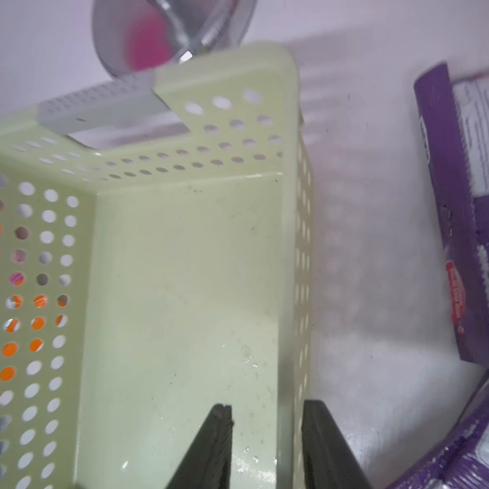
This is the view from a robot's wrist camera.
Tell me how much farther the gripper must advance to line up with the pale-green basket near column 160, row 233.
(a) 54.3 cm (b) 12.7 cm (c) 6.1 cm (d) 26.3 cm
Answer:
(b)
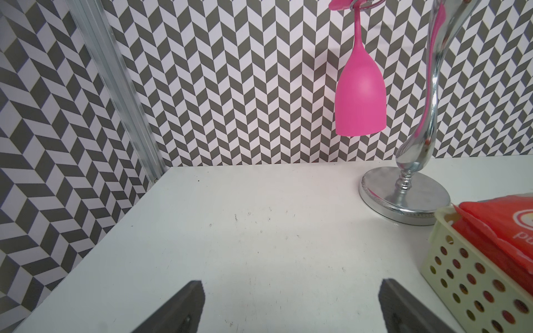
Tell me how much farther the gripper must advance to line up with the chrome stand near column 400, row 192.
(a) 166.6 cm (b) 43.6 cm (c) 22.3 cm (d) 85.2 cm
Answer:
(c)
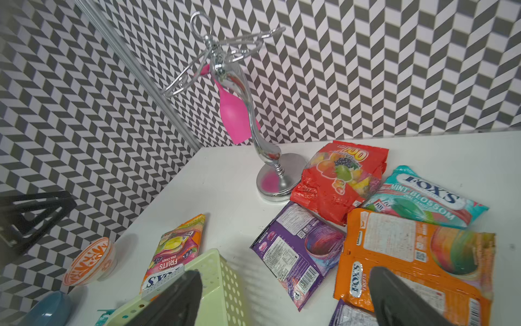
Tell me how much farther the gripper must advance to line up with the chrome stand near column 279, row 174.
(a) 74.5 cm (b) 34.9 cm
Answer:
(b)
